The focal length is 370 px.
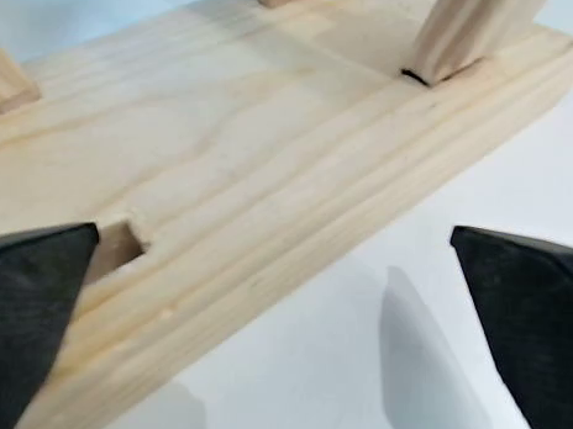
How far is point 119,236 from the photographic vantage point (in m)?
0.101

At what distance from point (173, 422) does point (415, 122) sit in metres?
0.116

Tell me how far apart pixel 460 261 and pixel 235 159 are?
0.227ft

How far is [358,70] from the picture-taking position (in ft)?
0.457

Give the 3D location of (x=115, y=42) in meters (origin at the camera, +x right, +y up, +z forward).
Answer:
(-0.078, 0.078, 0.168)

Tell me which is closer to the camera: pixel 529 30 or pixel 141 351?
pixel 141 351

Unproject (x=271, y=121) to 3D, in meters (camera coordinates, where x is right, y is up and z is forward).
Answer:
(-0.005, 0.032, 0.128)

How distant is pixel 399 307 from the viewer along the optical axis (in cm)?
11.2

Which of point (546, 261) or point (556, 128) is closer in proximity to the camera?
point (546, 261)

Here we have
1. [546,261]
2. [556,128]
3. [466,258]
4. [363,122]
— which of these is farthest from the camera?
[556,128]

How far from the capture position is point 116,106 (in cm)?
13.9

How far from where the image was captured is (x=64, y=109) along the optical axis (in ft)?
0.453

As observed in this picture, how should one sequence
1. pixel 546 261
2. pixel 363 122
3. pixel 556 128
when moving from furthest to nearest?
pixel 556 128 > pixel 363 122 > pixel 546 261

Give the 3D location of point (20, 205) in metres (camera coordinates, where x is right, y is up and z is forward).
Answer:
(-0.082, 0.003, 0.111)

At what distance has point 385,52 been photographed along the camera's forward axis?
145 mm

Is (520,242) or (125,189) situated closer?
(520,242)

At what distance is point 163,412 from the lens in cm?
9.4

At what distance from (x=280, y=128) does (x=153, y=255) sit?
0.058 metres

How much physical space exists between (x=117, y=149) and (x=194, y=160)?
0.094 ft

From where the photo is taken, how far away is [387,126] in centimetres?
12.9

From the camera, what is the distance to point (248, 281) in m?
0.106

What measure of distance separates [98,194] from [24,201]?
0.024 m

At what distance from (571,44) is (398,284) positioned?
0.112m
